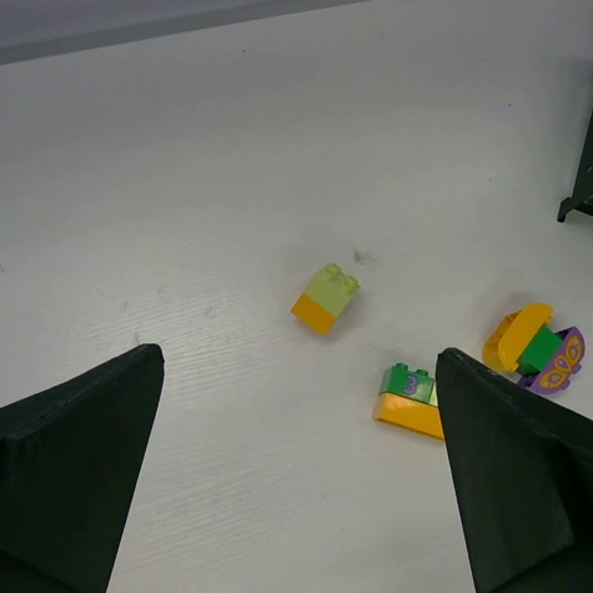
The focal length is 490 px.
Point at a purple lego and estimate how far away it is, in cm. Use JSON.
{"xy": [549, 381], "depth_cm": 36.0}
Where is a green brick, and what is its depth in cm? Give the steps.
Pixel: (544, 343)
Opposite edges: (521, 374), (554, 333)
Apparent size = √((554 − 521)² + (374 − 333)²) = 53 px
Physical size ≈ 4.0 cm
Distance = focal length × physical size / apparent size = 490 × 4.0 / 53 = 37.0 cm
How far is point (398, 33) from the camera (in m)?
0.472
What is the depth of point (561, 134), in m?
0.454
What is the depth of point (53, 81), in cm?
43.6
